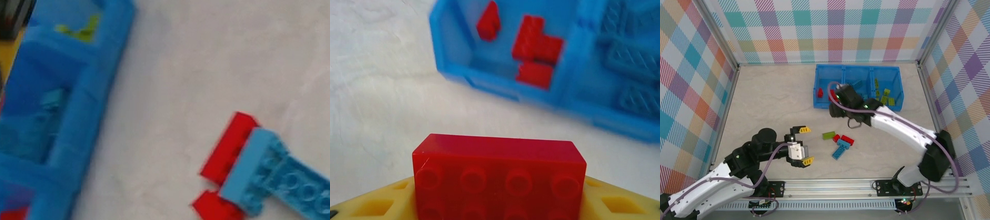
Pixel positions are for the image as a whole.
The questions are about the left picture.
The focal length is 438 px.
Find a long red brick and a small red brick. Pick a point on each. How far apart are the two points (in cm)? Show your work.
Long red brick: at (230, 147), depth ≈ 35.5 cm
Small red brick: at (219, 216), depth ≈ 32.7 cm
Gap in the image plane ≈ 5.0 cm
Depth gap = 35.5 − 32.7 = 2.8 cm
Straight-line distance = √(gap in the image plane² + depth gap²) = √(5.0² + 2.8²) = 5.7 cm
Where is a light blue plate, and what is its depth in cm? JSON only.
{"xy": [303, 189], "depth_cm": 31.4}
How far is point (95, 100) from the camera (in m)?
0.49
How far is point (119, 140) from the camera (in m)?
0.48
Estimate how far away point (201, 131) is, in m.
0.42
